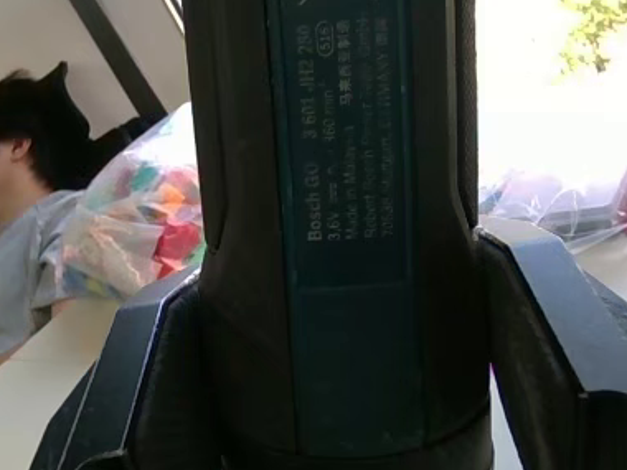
lens-to-point (327, 446) distance	8 cm
point (337, 378) observed depth	7 cm
depth reading for point (428, 287)	7 cm
point (390, 231) camera range	7 cm
point (266, 93) z-depth	7 cm
